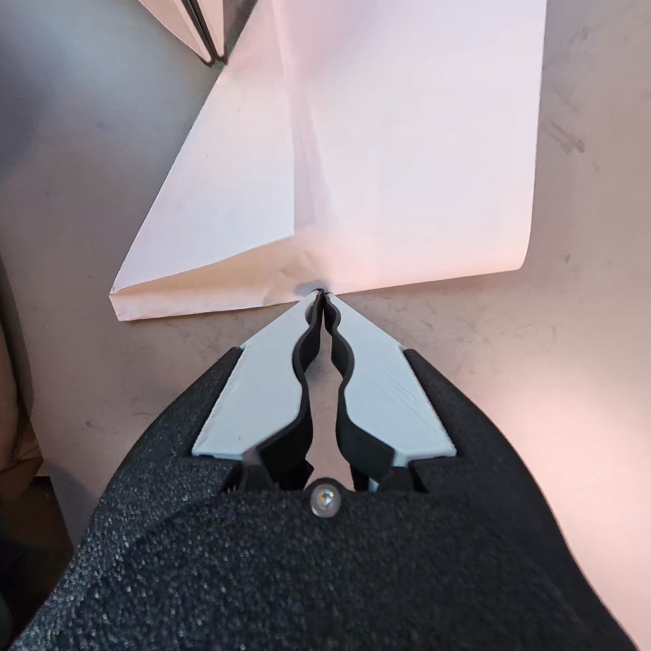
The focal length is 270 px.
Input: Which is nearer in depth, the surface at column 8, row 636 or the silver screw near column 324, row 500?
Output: silver screw near column 324, row 500
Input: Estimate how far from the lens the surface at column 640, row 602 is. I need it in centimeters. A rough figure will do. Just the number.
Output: 17
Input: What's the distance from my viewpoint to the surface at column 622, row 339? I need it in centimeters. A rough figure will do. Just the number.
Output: 14
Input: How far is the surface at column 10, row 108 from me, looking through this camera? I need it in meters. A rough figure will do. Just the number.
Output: 0.15
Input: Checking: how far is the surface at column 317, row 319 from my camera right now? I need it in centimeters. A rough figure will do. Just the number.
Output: 13
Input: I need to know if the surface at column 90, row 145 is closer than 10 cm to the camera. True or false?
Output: False.
